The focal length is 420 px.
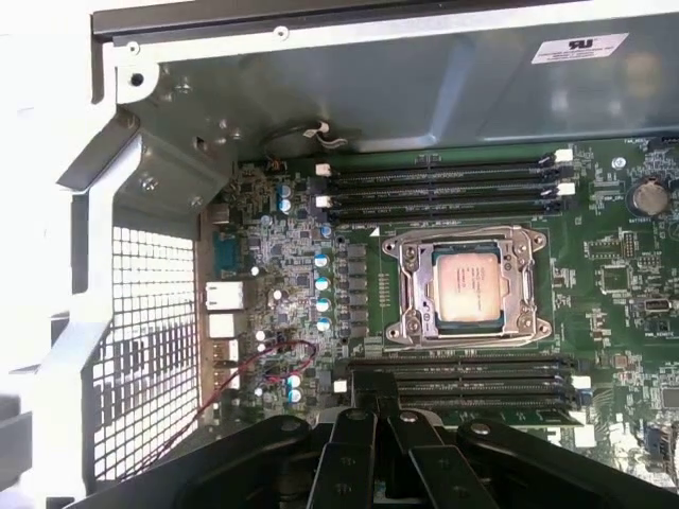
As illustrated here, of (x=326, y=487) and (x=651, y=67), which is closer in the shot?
(x=326, y=487)

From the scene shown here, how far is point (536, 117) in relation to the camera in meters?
0.23

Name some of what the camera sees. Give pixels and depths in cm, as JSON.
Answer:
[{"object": "cpu cover", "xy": [414, 287], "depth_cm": 26.6}]

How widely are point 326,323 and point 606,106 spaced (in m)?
0.20

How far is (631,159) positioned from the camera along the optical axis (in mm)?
260

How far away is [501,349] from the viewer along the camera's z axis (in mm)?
263

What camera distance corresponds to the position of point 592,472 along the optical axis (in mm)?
87

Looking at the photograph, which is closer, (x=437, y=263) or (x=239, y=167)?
(x=437, y=263)

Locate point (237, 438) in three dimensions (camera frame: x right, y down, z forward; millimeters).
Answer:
(-25, 44, 102)

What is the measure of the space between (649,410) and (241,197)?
0.29 meters

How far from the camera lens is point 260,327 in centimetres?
27.9

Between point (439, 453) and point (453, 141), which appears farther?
point (453, 141)

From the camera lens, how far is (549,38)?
15.1 cm

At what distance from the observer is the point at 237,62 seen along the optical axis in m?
0.16

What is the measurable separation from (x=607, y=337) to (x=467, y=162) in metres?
0.14

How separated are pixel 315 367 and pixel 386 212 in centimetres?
11.2

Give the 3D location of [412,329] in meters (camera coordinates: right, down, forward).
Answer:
(0.045, 0.044, 0.266)

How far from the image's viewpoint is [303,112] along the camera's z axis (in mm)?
218
